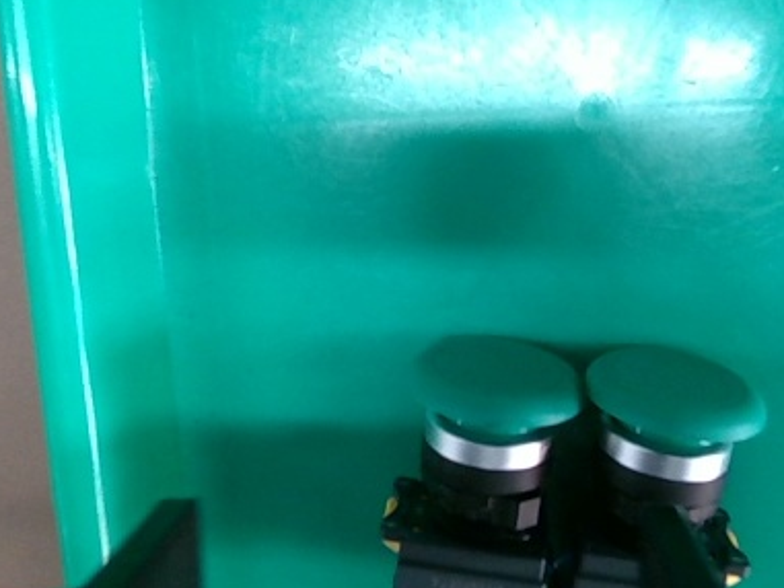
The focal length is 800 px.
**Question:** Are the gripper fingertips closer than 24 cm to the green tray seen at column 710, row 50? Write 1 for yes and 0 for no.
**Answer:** 1

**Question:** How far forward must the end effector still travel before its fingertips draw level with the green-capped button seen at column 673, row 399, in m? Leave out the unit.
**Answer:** 0.013

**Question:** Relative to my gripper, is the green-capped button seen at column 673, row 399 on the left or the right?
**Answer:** right

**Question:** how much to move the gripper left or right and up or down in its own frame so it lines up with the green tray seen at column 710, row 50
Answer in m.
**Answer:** right: 0.063; up: 0.100

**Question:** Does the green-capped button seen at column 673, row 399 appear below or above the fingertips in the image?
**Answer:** above

